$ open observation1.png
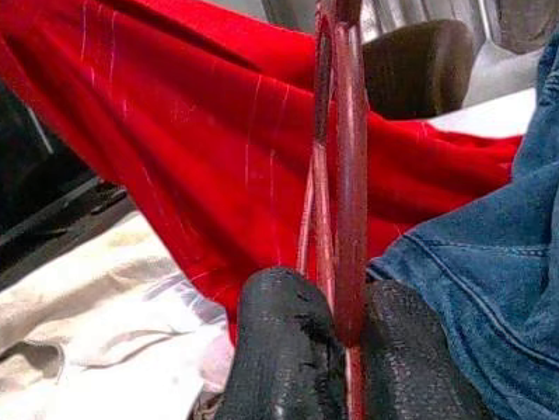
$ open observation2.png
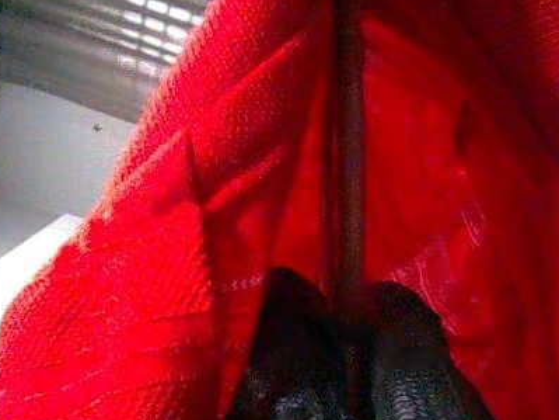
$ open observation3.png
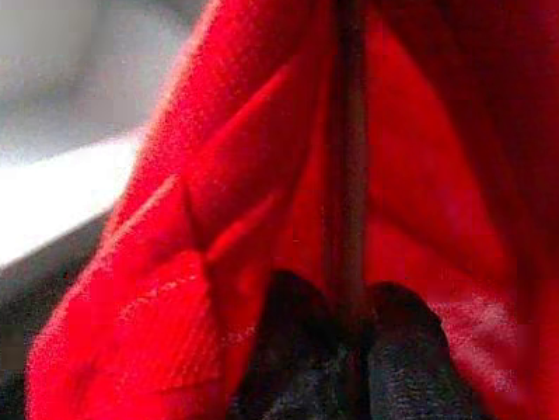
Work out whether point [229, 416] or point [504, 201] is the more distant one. point [504, 201]
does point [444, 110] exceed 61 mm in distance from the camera yes
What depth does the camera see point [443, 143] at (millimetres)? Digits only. 118
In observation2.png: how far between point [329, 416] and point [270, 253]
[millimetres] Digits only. 20
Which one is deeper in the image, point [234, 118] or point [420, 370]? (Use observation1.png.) point [234, 118]
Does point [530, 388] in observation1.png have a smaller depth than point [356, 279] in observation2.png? no
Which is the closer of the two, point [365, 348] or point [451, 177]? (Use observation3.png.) point [365, 348]
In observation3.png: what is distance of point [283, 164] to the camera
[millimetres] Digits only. 67
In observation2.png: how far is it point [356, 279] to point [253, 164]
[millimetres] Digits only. 24
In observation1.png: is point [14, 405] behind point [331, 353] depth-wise yes
